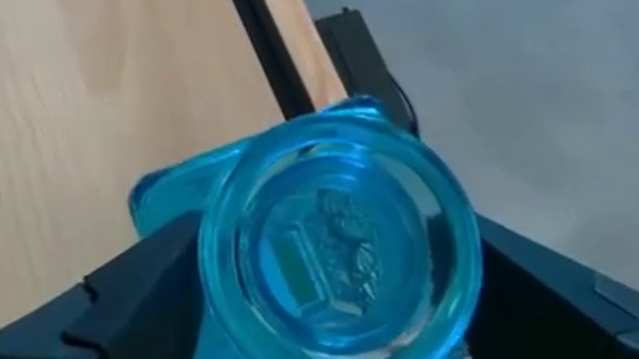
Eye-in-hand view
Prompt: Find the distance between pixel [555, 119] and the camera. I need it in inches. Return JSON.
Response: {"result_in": 51.4}

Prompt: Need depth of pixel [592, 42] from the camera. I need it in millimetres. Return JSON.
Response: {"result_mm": 1378}

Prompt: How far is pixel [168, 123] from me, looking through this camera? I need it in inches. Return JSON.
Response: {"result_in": 8.5}

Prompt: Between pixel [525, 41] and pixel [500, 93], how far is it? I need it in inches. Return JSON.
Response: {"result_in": 6.4}

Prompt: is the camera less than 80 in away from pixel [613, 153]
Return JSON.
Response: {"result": true}

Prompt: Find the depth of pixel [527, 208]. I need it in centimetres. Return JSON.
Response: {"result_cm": 123.6}

